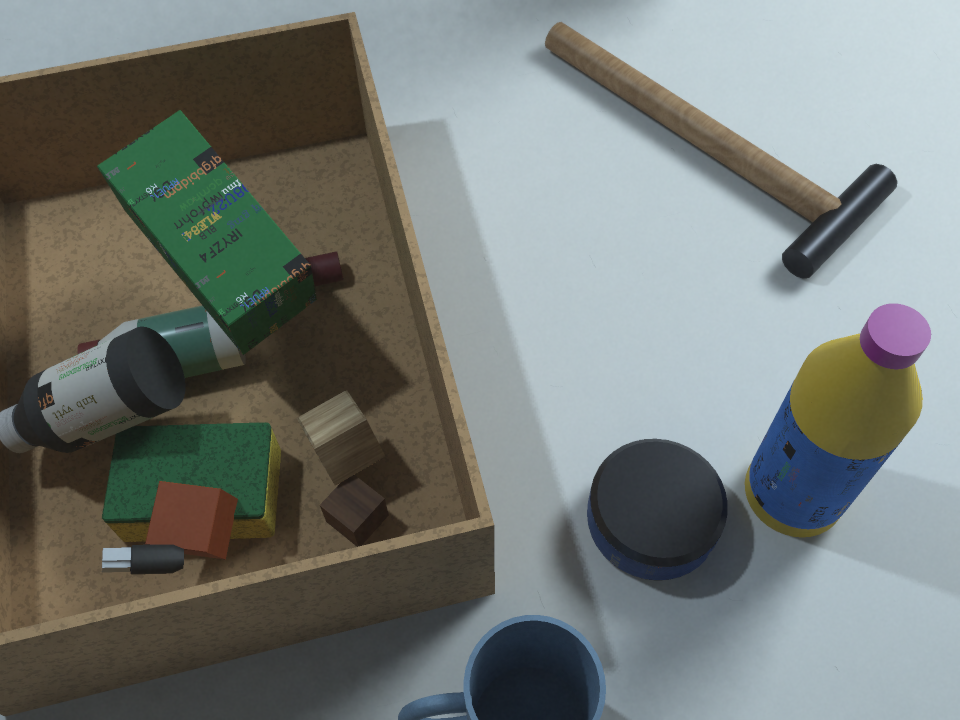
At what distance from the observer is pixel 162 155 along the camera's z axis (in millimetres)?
625

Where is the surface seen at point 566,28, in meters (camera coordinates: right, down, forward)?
(0.072, -0.277, 0.849)

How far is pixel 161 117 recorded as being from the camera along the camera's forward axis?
75.8 centimetres

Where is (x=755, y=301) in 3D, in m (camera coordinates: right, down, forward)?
(0.201, -0.043, 0.741)

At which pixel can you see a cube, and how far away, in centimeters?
[341,437], 62.0 centimeters

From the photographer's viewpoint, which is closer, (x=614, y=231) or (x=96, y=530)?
(x=96, y=530)

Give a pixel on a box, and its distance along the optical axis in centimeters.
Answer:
(211, 231), 61.7 centimeters

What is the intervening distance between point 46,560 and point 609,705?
364 millimetres

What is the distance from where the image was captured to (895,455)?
67.8 cm

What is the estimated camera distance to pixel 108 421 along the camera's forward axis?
61.4 centimetres

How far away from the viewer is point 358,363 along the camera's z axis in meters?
0.72

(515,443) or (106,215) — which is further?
(106,215)

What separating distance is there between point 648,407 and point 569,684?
0.649ft

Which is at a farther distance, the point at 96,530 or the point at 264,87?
the point at 264,87

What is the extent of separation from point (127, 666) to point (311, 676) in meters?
0.11

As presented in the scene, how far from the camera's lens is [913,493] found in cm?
66.4

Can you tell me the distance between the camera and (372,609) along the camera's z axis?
23.66 inches

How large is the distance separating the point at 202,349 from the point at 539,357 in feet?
0.76

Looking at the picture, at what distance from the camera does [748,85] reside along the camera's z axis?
33.38 inches
